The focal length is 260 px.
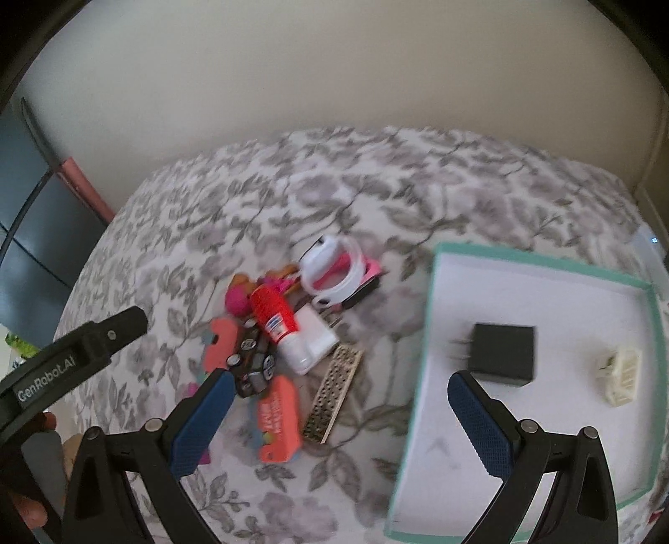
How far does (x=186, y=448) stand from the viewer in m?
0.06

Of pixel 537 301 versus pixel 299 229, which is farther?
pixel 299 229

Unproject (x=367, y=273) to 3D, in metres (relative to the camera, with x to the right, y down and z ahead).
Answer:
(0.025, -0.019, 0.221)

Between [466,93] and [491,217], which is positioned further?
[466,93]

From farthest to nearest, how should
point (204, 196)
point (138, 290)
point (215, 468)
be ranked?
point (204, 196)
point (138, 290)
point (215, 468)

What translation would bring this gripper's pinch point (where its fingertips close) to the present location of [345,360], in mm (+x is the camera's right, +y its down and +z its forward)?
(4, 14, 63)

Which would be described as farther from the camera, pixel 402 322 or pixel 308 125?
pixel 308 125

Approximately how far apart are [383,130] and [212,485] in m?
0.53

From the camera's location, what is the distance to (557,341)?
16.2 cm

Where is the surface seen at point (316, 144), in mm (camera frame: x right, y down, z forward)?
(-39, -256, 386)

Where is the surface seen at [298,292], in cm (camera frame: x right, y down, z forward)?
(-3.9, -0.3, 24.7)

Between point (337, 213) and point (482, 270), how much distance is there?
0.561 ft

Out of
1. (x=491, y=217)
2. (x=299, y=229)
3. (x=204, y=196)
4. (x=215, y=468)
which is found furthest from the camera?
(x=204, y=196)

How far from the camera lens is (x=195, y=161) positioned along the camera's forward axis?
51.6 centimetres

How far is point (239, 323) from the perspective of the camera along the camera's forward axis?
24.7cm

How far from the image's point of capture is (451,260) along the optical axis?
21.5 centimetres

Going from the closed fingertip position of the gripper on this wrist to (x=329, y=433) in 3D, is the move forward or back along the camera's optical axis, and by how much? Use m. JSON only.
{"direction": "forward", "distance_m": 0.040}

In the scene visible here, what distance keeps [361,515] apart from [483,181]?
14.75 inches

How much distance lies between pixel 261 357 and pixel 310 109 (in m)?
0.47

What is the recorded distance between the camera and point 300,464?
17.1 cm

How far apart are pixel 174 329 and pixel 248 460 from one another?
0.18 metres

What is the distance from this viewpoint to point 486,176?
270 millimetres

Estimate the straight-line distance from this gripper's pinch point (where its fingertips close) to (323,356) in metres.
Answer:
0.07

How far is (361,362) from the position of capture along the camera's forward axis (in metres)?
0.20

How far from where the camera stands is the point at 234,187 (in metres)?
0.38

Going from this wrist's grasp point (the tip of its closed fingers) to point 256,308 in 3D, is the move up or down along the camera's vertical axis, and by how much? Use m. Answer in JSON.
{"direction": "up", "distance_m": 0.026}

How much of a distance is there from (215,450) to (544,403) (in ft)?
0.95
